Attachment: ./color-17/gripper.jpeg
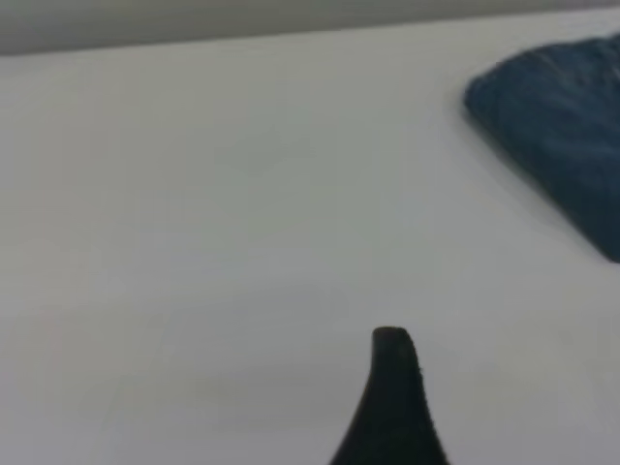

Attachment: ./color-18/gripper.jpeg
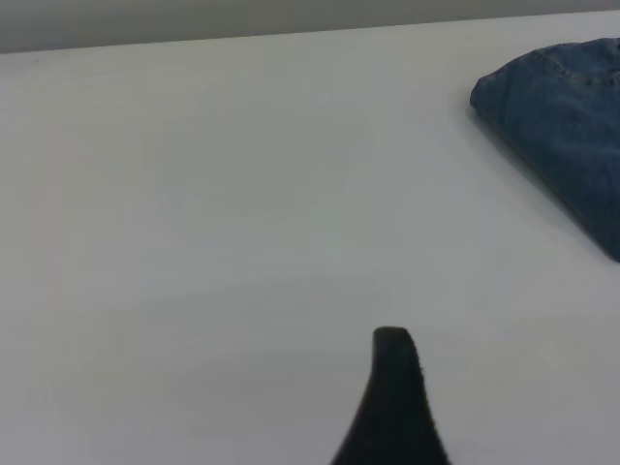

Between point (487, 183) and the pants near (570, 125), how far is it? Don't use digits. Nine centimetres
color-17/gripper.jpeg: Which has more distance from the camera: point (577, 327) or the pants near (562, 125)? The pants near (562, 125)
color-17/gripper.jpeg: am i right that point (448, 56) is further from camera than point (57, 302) Yes
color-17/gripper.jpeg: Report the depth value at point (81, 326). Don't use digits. Forty-eight centimetres
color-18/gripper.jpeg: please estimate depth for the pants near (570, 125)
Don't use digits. Fifty-five centimetres
